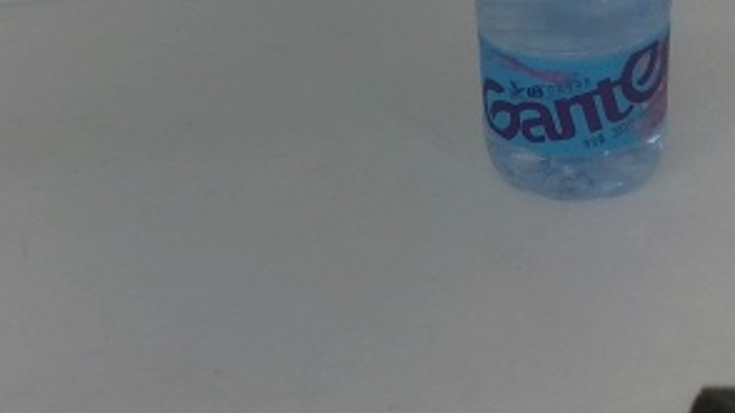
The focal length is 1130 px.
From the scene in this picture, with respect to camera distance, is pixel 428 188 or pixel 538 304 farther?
pixel 428 188

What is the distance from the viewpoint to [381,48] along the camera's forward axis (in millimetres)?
537

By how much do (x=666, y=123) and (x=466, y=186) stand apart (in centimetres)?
7.5

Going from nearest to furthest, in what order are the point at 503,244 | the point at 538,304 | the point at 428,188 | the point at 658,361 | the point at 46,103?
the point at 658,361 < the point at 538,304 < the point at 503,244 < the point at 428,188 < the point at 46,103

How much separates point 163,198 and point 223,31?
0.507ft

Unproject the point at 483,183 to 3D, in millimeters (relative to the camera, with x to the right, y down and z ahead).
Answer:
(44, -9, 434)

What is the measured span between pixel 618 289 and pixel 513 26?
93 mm

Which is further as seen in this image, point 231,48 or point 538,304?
point 231,48

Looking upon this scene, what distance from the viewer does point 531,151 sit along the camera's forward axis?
0.41 metres

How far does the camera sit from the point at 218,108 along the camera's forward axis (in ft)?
1.65

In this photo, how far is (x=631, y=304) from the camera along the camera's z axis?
368 mm

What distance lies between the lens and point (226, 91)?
51.6cm

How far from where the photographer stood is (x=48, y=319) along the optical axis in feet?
1.27

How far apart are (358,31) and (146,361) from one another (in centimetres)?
24.5

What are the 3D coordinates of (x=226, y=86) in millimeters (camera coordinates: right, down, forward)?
(-66, -56, 521)

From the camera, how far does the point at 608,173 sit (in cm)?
40.9

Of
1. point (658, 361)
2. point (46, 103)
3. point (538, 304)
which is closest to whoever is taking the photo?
point (658, 361)

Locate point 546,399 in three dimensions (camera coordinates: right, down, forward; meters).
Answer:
(0.051, 0.056, 0.336)

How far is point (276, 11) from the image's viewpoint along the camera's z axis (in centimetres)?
58.6

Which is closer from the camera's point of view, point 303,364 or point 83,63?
point 303,364

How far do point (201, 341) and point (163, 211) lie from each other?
0.275 ft

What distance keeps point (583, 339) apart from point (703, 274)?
51 millimetres

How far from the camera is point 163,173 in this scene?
461 mm
